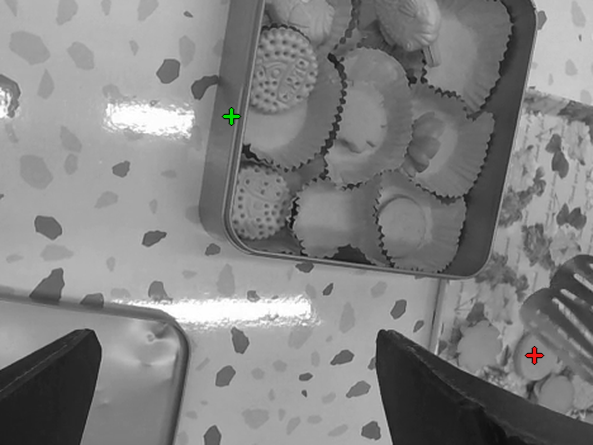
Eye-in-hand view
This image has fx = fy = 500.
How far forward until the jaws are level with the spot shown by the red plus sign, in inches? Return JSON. {"value_in": 5.2}
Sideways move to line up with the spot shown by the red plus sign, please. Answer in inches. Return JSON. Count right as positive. {"right_in": 9.3}
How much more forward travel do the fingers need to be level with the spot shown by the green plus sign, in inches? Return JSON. {"value_in": 6.0}
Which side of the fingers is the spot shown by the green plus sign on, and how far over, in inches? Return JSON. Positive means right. {"right_in": -0.3}
